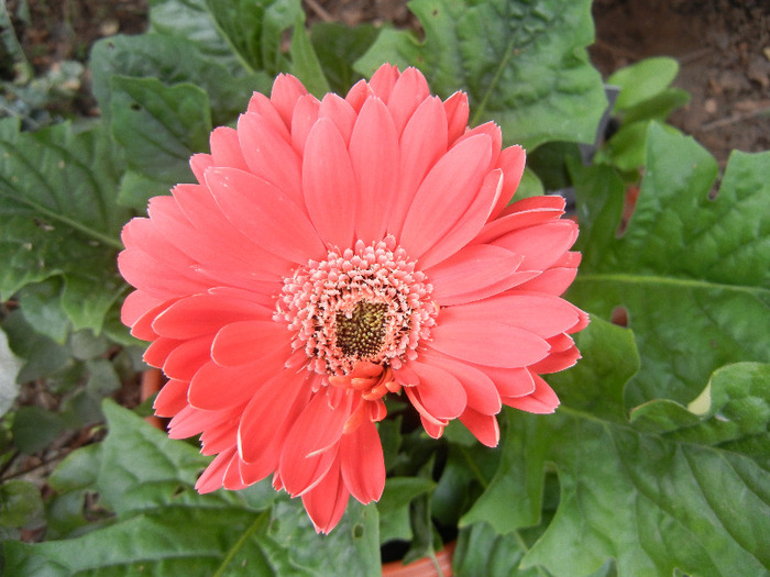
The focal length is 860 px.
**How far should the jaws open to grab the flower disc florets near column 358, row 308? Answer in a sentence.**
I'd put it at 35 millimetres.

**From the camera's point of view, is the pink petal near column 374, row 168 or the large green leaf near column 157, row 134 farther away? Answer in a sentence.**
The farther one is the large green leaf.

